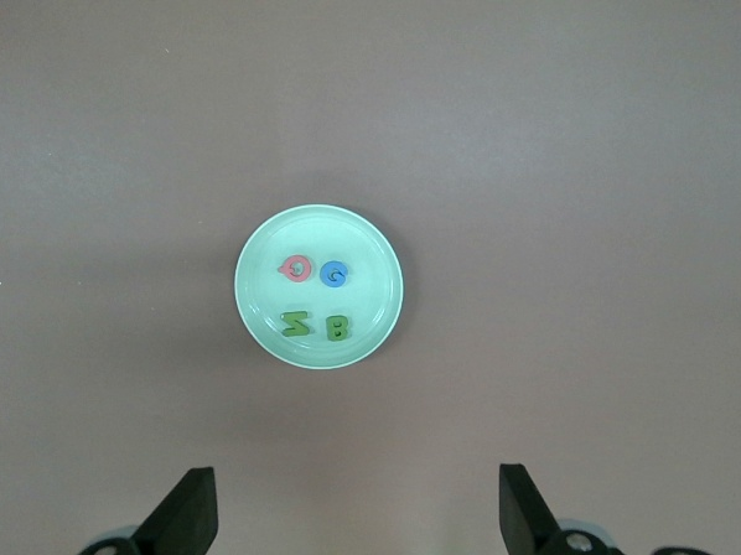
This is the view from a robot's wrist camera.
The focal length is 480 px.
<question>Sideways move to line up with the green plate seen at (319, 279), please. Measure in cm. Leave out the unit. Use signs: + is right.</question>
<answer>-7.1</answer>
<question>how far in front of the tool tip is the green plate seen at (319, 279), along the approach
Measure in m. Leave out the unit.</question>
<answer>0.428</answer>
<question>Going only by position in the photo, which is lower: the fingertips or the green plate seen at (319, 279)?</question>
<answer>the fingertips</answer>
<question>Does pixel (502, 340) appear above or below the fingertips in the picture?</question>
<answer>above</answer>
